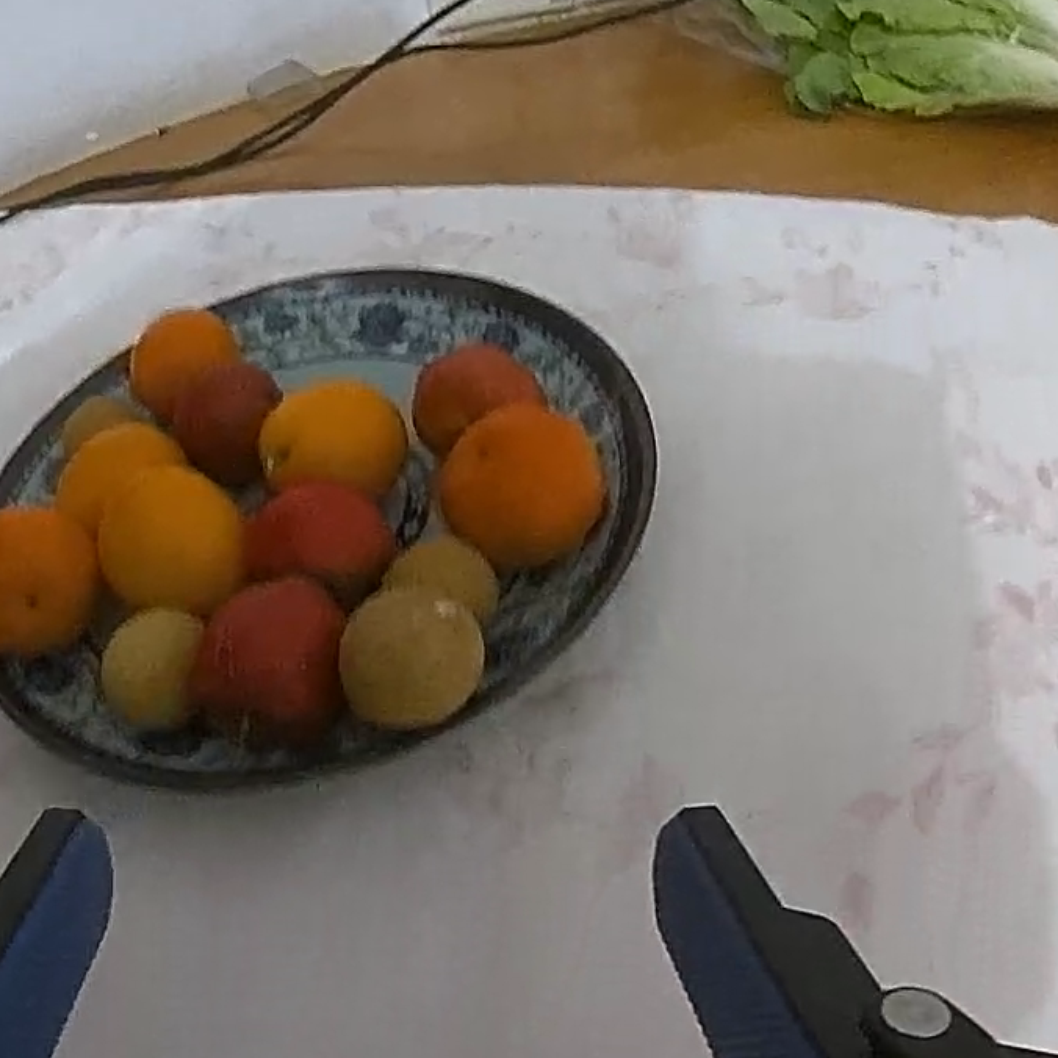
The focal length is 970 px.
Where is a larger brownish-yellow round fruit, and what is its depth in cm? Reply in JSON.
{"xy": [171, 540], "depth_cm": 20.3}
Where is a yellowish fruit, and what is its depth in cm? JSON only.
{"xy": [146, 675], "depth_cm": 19.2}
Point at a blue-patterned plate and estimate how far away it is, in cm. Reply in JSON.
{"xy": [381, 327], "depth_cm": 28.4}
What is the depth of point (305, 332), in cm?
28.9
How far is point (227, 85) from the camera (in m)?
0.490
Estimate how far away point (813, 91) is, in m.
0.364
